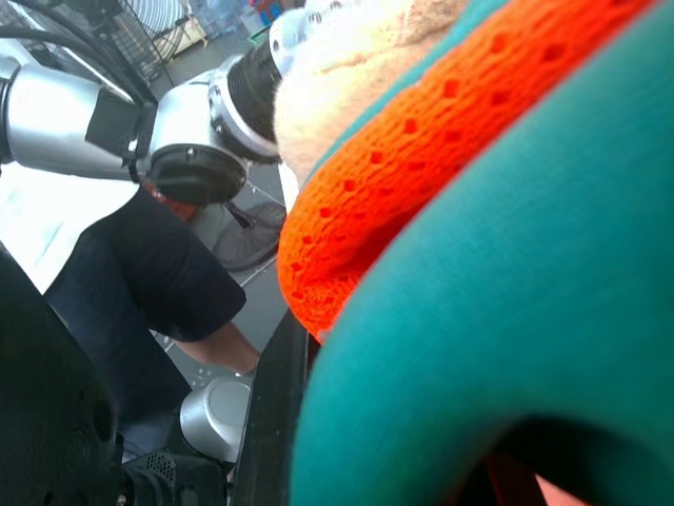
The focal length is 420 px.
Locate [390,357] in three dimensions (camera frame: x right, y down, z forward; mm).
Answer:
(7, 13, 50)

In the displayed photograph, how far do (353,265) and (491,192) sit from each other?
25 millimetres

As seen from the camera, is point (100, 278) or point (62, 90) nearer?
point (62, 90)

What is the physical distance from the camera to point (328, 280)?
2.47 inches

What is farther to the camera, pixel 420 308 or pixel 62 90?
pixel 62 90

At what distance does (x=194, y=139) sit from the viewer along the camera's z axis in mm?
256

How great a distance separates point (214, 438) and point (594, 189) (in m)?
0.423

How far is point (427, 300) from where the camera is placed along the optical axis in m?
0.048

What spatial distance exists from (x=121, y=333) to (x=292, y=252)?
635 millimetres

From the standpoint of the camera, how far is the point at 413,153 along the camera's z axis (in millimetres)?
54

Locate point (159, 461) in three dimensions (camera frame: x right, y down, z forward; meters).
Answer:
(-0.147, 0.179, 0.352)

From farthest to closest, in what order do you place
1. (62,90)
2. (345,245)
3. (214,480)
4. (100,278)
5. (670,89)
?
(100,278)
(214,480)
(62,90)
(345,245)
(670,89)

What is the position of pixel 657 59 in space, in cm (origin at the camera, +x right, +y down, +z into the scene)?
(3.1, -1.8, 3.9)

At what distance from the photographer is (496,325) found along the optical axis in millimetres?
46

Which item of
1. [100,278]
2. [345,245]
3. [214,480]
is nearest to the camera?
[345,245]

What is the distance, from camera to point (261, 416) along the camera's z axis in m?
0.061

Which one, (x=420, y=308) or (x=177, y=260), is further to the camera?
(x=177, y=260)

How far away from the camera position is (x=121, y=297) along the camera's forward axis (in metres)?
0.614

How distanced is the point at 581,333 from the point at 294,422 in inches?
1.51

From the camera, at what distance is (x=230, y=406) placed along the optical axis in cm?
41.3

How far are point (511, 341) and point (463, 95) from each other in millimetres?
32

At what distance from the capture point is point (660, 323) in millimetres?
44

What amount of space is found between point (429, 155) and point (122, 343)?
2.162ft
